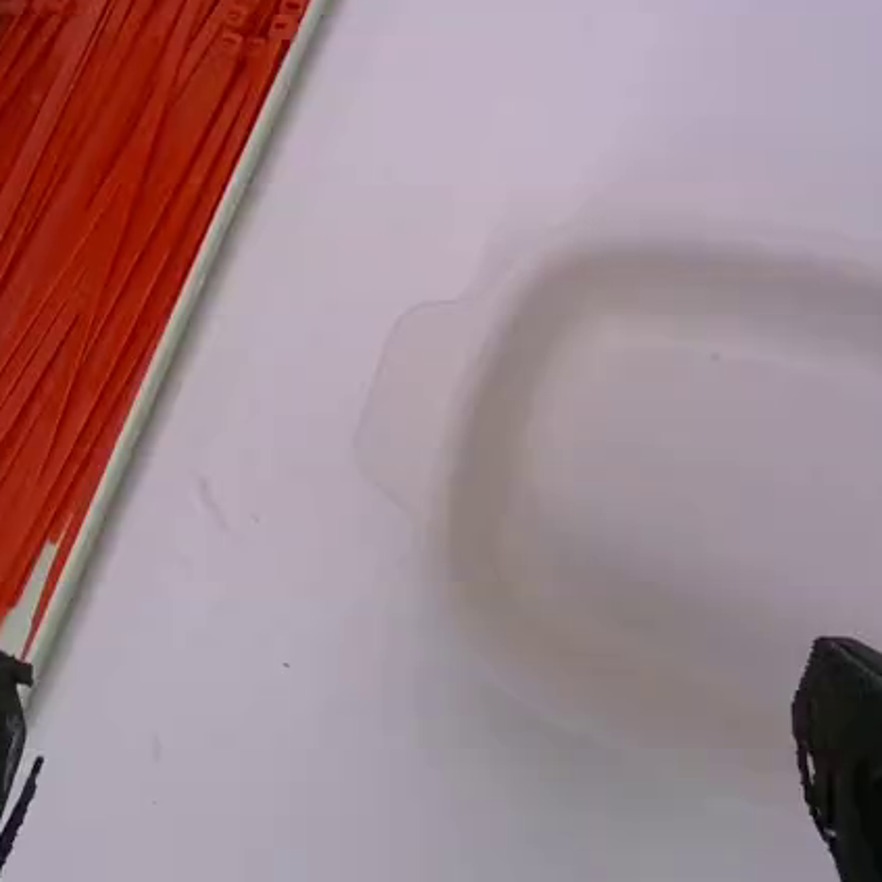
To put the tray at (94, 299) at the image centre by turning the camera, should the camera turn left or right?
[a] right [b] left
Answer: b
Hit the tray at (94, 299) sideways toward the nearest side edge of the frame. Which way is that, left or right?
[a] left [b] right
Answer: a
